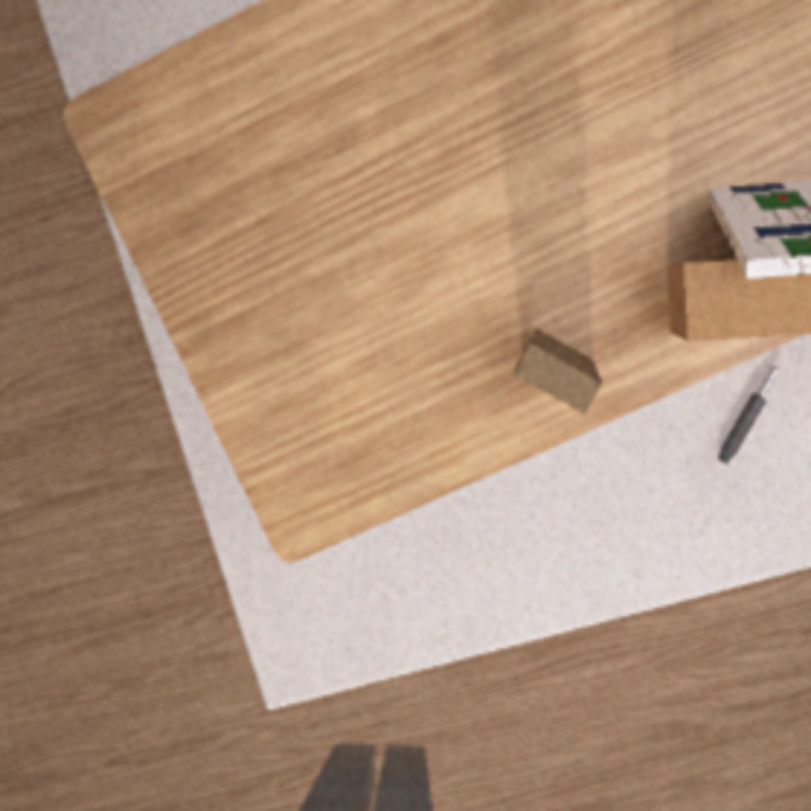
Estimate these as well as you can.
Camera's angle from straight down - 13°
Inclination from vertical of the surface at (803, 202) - 24°
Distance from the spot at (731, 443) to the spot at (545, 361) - 0.154 m
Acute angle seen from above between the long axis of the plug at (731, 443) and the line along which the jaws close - 64°
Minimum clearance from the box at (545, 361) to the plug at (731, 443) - 0.084 m
